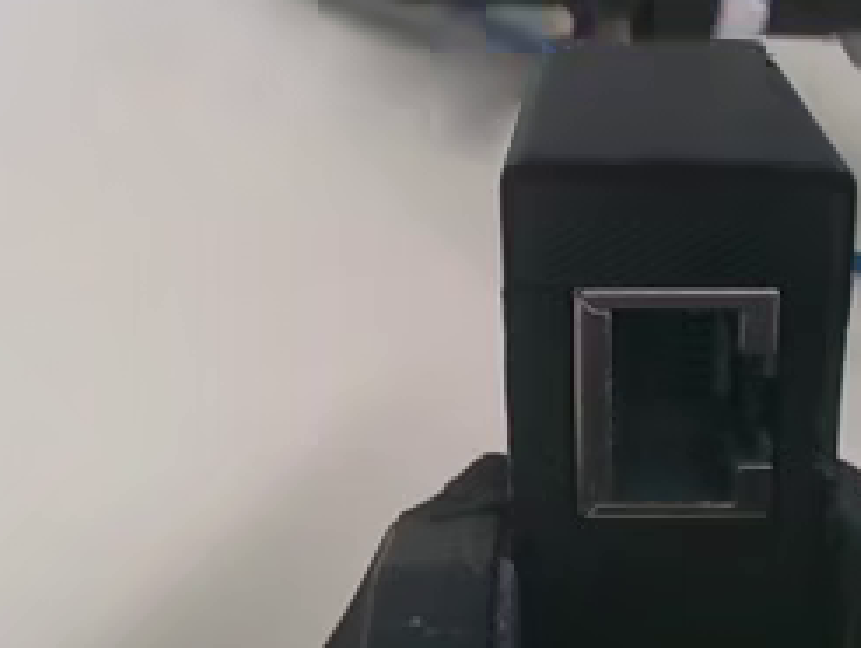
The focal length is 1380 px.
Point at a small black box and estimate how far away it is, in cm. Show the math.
Location: (677, 197)
Opposite edges: (512, 509), (824, 509)
Span in pixels = 824 − 512 = 312 px
Actual span ≈ 1.8 cm
Distance from the camera = focal length × actual span / span in pixels = 1380 × 1.8 / 312 = 8.0 cm
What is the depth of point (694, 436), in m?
0.081
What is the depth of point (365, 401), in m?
0.244
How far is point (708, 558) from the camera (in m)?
0.082
